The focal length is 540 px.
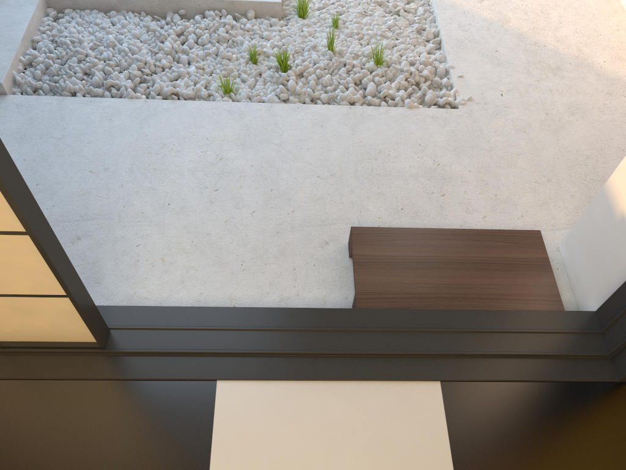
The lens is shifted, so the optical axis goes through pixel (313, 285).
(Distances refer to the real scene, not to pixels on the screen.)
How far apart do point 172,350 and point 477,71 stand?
6.66 feet

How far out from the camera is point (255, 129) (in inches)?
92.2

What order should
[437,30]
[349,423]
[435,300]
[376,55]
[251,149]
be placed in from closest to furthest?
[349,423] → [435,300] → [251,149] → [376,55] → [437,30]

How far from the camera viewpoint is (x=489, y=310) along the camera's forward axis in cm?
175

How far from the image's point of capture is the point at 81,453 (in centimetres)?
145

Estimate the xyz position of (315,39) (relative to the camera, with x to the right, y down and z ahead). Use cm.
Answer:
(1, -126, 276)

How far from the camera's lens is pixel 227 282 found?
1.92 metres

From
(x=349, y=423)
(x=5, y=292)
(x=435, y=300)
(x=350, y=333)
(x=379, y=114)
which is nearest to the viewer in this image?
(x=5, y=292)

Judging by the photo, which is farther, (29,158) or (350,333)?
(29,158)

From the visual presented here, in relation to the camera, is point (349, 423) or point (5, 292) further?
point (349, 423)

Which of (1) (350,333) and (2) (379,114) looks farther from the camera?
(2) (379,114)

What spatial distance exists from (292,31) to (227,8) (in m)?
0.36

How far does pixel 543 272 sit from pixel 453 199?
484 mm

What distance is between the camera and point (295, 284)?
1.93 m

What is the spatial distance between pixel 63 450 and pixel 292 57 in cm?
204

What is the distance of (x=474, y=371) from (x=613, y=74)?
196 cm

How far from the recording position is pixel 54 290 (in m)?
1.35

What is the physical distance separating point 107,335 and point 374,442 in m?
0.84

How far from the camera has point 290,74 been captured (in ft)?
8.32

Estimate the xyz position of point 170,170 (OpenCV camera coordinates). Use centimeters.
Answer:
(-58, -47, 219)

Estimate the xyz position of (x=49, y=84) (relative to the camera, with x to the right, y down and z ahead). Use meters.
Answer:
(-1.18, -0.90, 2.42)

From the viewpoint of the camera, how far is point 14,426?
1477 mm

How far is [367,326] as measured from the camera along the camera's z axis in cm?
169
